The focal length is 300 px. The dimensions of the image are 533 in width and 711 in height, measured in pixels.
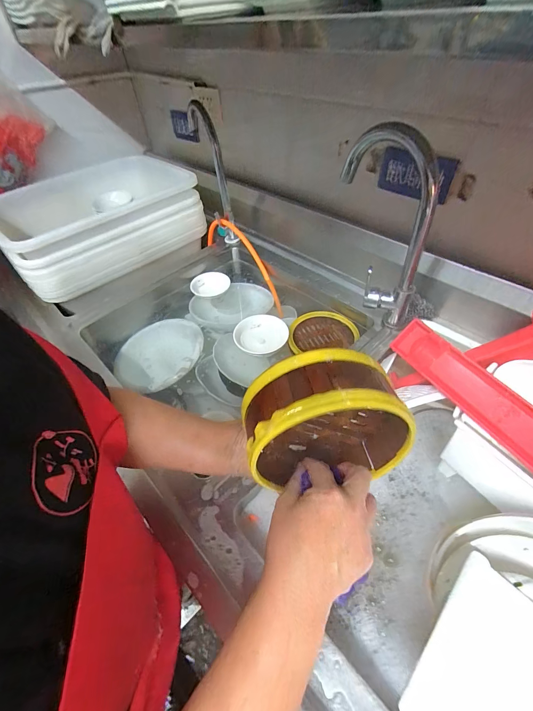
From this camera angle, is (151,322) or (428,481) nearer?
(428,481)

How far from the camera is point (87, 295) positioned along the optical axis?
0.80m

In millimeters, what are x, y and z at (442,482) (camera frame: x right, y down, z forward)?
(297, 215, 513)

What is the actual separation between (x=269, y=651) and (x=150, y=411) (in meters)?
0.26

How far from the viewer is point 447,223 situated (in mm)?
600

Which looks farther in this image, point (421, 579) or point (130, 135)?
point (130, 135)

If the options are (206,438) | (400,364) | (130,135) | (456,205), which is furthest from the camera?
(130,135)

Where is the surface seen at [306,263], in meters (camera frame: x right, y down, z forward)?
(0.110, -0.252, 0.828)

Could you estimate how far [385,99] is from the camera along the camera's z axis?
0.73m

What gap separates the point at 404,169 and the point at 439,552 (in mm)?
656

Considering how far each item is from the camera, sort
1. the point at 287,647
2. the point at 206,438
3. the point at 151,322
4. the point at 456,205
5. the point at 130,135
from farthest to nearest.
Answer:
1. the point at 130,135
2. the point at 151,322
3. the point at 456,205
4. the point at 206,438
5. the point at 287,647

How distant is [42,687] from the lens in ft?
0.52

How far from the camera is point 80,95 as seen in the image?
1.02m

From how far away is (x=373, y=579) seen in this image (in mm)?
436

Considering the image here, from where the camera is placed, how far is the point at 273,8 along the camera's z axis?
437mm

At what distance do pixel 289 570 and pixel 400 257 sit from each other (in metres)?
0.63

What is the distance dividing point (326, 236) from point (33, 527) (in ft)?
2.68

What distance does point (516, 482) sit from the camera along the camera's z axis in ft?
1.43

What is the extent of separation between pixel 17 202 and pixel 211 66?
0.70 m

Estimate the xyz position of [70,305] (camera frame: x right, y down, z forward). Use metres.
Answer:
(-0.511, -0.131, 0.791)

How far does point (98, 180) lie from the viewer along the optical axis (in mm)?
973

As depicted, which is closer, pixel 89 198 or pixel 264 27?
pixel 264 27

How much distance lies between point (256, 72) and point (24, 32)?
2.102 feet
